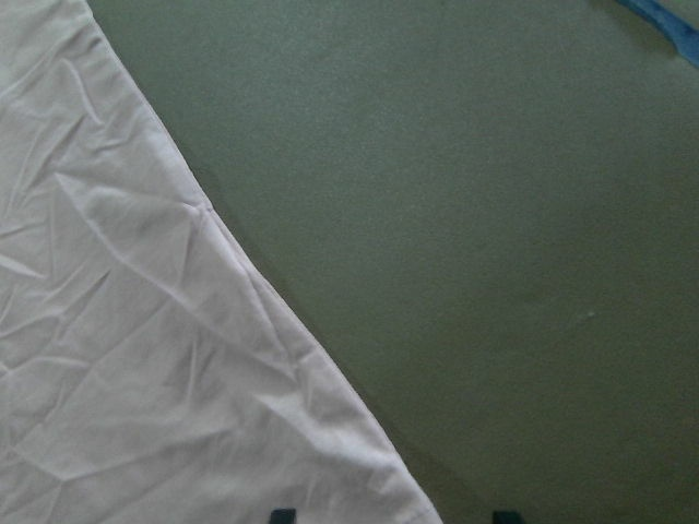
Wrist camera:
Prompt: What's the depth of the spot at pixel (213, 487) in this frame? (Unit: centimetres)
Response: It's roughly 16.9 centimetres from the lens.

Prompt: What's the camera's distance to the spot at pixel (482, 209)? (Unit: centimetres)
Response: Roughly 17.2 centimetres from the viewpoint.

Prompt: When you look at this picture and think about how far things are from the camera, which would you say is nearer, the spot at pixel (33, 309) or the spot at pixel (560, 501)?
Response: I'd say the spot at pixel (560, 501).

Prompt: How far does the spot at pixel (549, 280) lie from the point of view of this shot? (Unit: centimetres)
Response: Roughly 16.1 centimetres from the viewpoint.

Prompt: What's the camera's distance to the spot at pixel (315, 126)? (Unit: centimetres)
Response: Roughly 19.6 centimetres.

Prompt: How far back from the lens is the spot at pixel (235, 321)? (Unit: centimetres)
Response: 18.2 centimetres, roughly.

